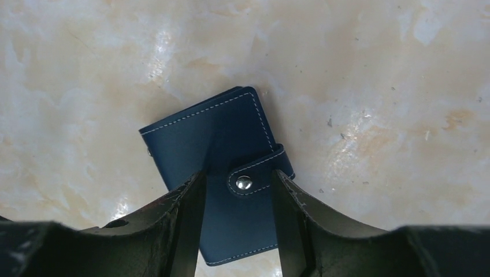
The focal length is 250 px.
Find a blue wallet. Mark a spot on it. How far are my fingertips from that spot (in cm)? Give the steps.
Where the fingertips would meet: pixel (238, 174), depth ≈ 14.9 cm
Blue wallet: pixel (213, 138), depth ≈ 15.0 cm
Forward = object depth − fingertip depth = 15.0 − 14.9 = 0.1 cm
Right of the fingertips ≈ -1.5 cm
Down from the fingertips ≈ -2.1 cm
Distance = √(forward² + right² + down²) = √(0.1² + (-1.5)² + (-2.1)²) = 2.6 cm
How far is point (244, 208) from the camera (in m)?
0.160
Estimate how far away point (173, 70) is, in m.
0.159
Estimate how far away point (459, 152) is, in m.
0.149
